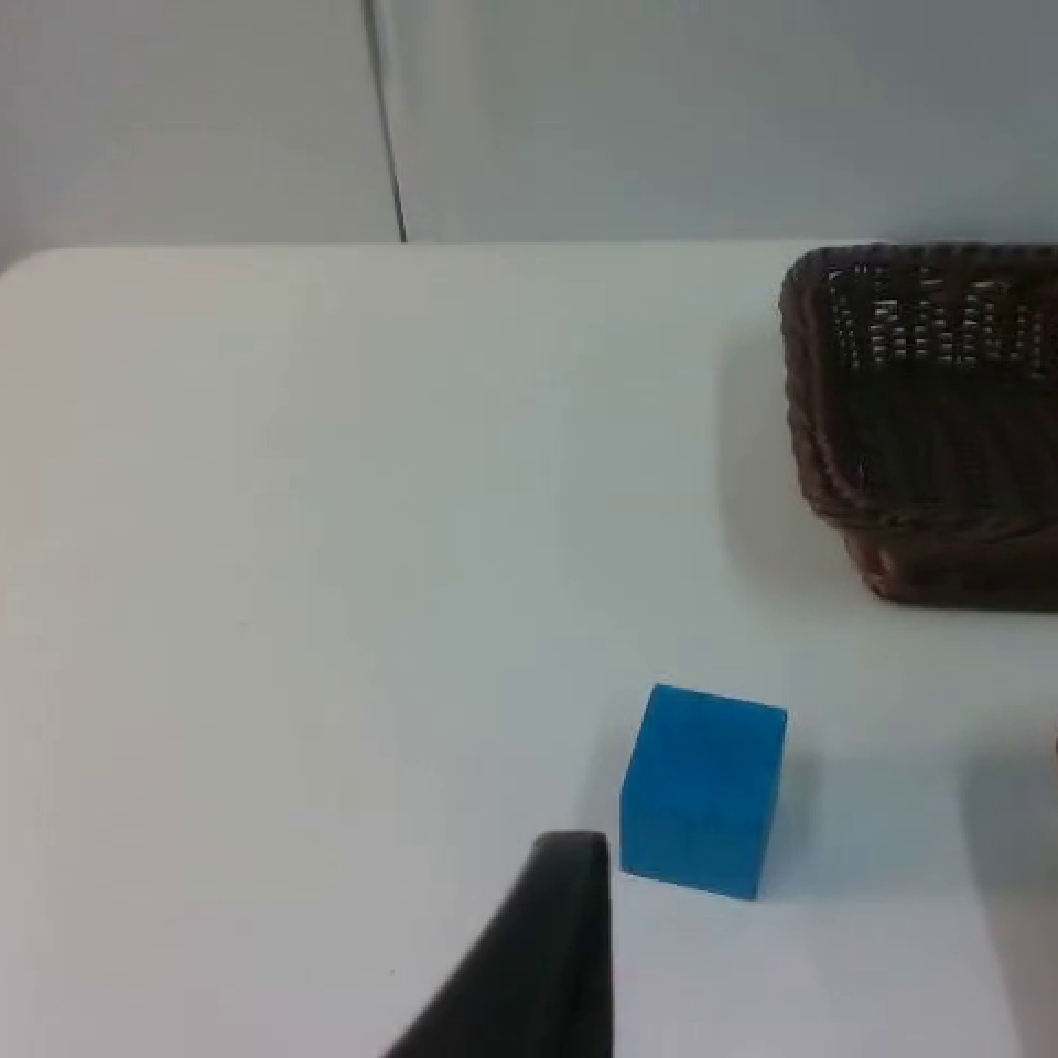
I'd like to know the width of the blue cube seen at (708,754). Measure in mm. 50
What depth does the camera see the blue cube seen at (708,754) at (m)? 0.458
